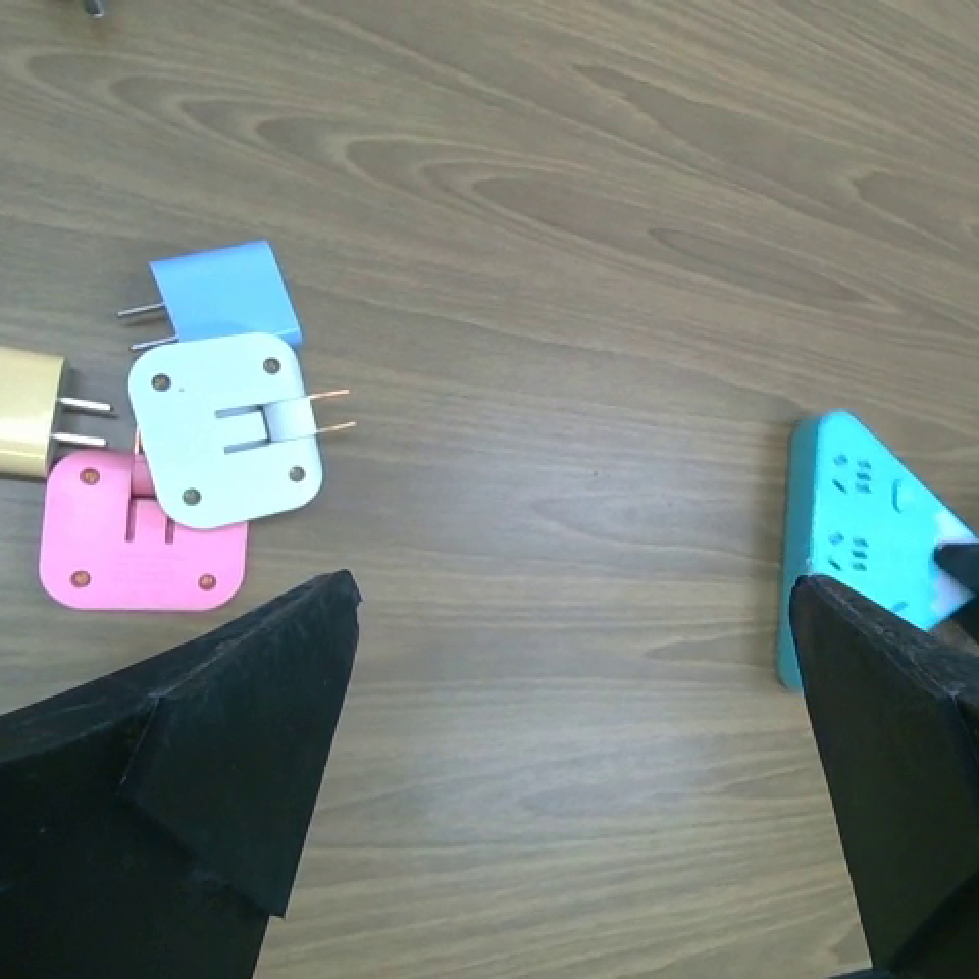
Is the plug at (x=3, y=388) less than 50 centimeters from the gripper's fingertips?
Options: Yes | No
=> Yes
